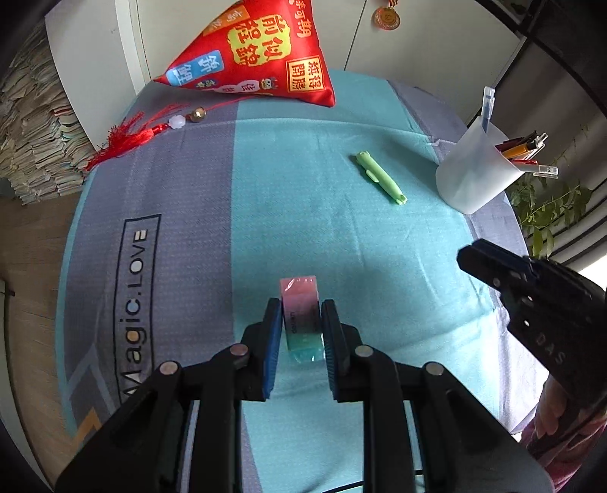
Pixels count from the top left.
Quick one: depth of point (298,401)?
Seen from the camera, point (298,401) lies at a depth of 13.1 centimeters.
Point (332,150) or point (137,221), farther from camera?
Between point (332,150) and point (137,221), the more distant from the lens is point (332,150).
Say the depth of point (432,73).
Point (432,73) has a depth from the camera of 45.7 centimeters.
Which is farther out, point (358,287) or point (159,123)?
Of point (358,287) and point (159,123), the one sitting further away is point (159,123).
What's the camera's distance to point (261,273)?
The camera is separated from point (261,273) by 16.4 centimeters.
